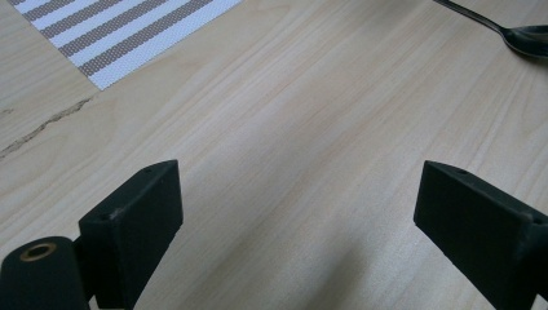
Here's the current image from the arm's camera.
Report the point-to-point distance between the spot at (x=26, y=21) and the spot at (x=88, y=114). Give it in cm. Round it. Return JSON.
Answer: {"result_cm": 9}
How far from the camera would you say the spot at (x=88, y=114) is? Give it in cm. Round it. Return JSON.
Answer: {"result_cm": 15}
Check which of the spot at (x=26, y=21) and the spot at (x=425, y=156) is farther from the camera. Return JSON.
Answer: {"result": "spot at (x=26, y=21)"}
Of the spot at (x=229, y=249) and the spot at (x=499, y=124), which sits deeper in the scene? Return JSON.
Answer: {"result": "spot at (x=499, y=124)"}
